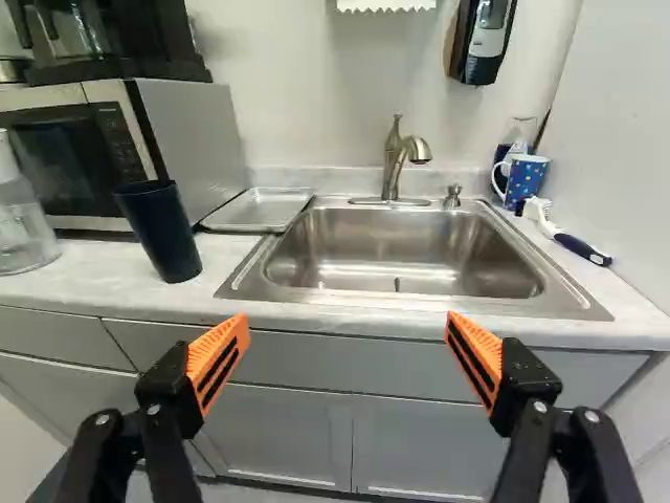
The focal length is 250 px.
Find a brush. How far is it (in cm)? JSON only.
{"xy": [571, 240], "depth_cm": 54.0}
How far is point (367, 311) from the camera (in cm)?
39.4
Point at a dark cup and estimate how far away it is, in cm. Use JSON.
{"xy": [160, 230], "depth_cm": 40.2}
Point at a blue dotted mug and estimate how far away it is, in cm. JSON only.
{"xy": [527, 176], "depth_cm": 67.5}
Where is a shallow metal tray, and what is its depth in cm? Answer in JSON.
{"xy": [258, 210], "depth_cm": 76.3}
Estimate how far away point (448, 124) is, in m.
0.77
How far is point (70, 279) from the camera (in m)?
0.47
